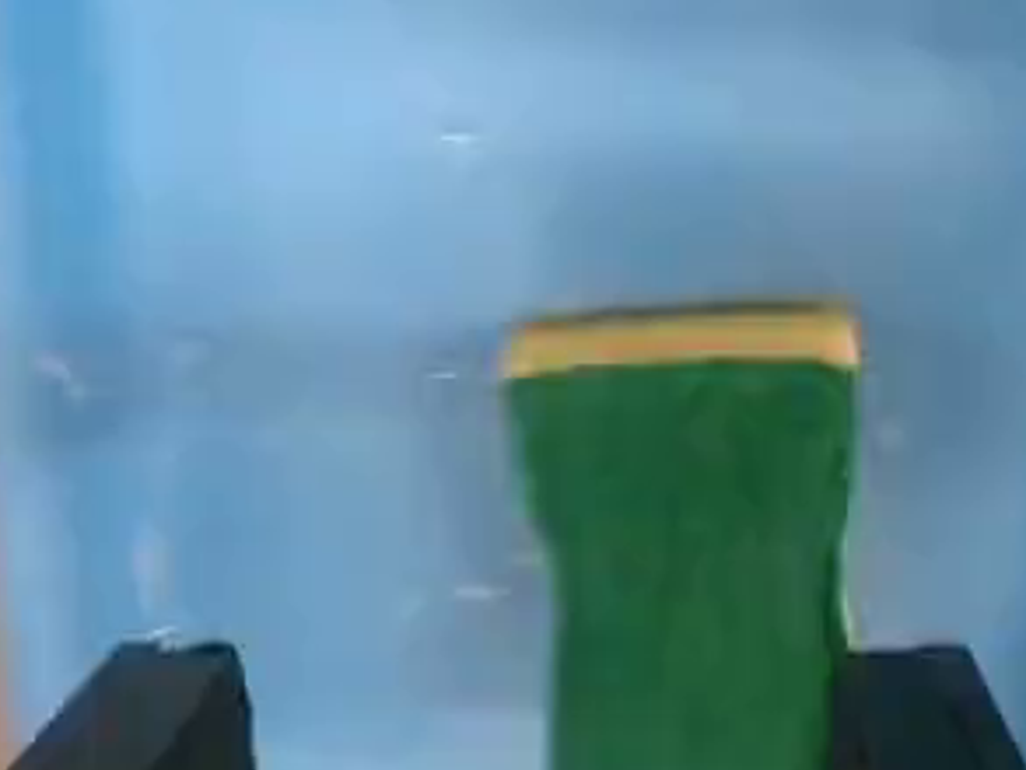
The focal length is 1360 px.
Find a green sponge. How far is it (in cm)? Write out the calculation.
Location: (681, 439)
Edge pixels: (551, 554), (838, 554)
Size in pixels = 838 - 551 = 287 px
Actual size ≈ 5.8 cm
Distance = focal length * actual size / size in pixels = 1360 * 5.8 / 287 = 27.5 cm
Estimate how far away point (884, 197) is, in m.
0.277
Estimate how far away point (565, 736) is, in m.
0.290
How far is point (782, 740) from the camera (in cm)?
28.8
